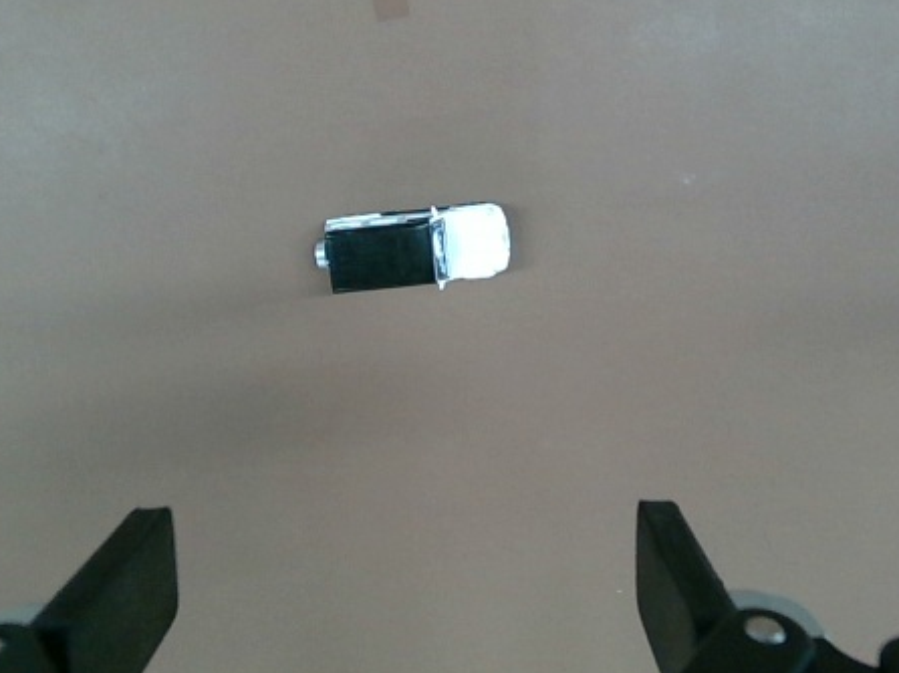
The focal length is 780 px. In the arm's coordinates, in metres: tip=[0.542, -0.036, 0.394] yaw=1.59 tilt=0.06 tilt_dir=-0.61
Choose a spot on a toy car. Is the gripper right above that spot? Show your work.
Toy car: pixel (379, 250)
Going straight down, the gripper lands at: (464, 239)
Offset right in the image: about -0.057 m
Offset up in the image: about -0.005 m
Image right, in the arm's axes = (cos(yaw), sin(yaw)) = (cos(1.59), sin(1.59)) = (-0.019, 1.000)
Image up, in the arm's axes = (-sin(yaw), cos(yaw)) = (-1.000, -0.019)
Move = offset right * image right + offset up * image up = -0.057 * (-0.019, 1.000) + (-0.005) * (-1.000, -0.019) = (0.006, -0.057) m
New position = tip + move = (0.542, -0.036) + (0.006, -0.057) = (0.548, -0.093) m
Length of the move = sqrt(0.006^2 + (-0.057)^2) = 0.057 m
Lined up (within 0.02 m)? 0.057 >= 0.02, so no
